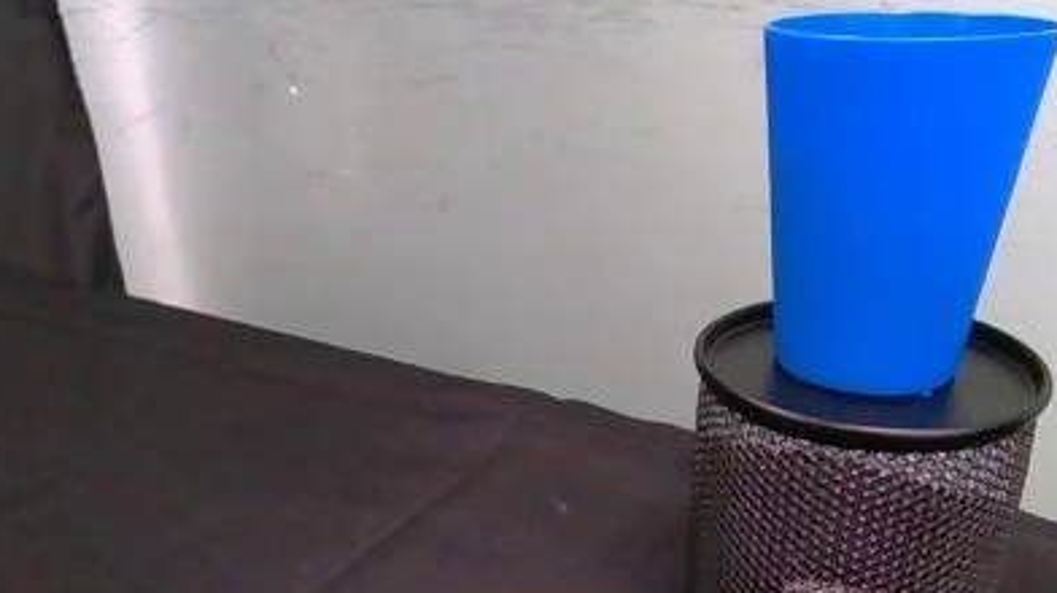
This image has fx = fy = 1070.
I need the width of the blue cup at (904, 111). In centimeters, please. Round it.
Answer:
Just about 5 cm.
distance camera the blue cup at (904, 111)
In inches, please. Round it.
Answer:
Somewhere near 9 in.
